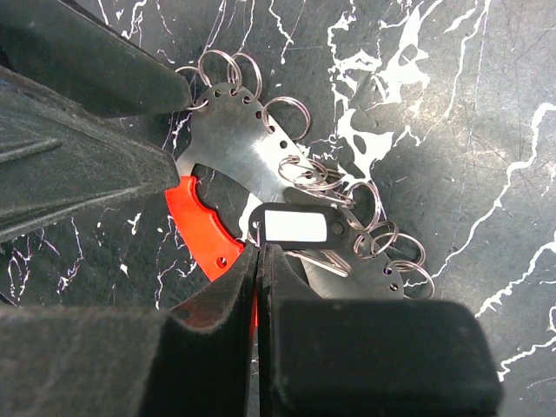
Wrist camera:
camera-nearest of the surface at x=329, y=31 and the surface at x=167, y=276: surface at x=329, y=31
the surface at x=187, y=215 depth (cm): 19.7
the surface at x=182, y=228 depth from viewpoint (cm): 20.0
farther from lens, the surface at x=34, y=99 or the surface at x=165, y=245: surface at x=165, y=245
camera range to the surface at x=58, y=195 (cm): 10.5
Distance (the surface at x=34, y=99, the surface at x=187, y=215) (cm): 11.6
